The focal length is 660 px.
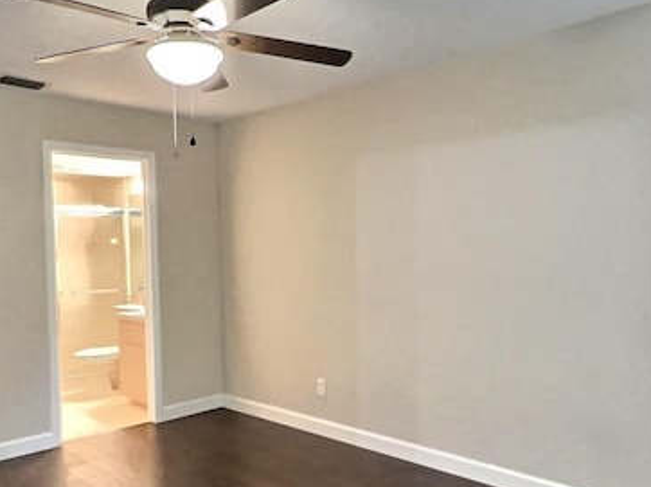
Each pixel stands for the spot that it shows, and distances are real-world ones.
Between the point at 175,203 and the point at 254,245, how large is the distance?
0.69 m

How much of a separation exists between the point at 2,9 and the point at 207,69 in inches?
43.7

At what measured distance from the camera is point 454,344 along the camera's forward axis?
378cm

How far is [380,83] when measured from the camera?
4.17 metres

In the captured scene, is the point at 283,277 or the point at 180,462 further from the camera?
the point at 283,277

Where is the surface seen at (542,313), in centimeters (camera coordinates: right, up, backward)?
(111, -36, -337)

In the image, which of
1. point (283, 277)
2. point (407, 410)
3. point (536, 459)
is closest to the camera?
point (536, 459)

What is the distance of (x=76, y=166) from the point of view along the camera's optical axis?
244 inches

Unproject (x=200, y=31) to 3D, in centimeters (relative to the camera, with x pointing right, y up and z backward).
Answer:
(-43, 73, -232)

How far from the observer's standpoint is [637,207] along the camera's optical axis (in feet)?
9.90

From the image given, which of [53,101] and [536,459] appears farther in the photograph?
[53,101]

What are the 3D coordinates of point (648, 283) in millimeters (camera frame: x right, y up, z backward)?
(1455, -181, -2981)

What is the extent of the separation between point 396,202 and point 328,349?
1168 mm

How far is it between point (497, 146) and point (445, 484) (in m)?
1.87

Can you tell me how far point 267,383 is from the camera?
5046mm

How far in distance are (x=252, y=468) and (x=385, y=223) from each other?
170 centimetres

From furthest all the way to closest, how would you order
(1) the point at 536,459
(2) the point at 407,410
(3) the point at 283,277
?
(3) the point at 283,277 → (2) the point at 407,410 → (1) the point at 536,459

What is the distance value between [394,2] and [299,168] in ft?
6.54

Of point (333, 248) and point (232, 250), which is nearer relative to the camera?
point (333, 248)

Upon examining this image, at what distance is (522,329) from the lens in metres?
3.46

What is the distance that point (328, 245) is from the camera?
454 cm

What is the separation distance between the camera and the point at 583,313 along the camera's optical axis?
3.21 metres

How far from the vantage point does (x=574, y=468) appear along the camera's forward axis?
10.7 feet
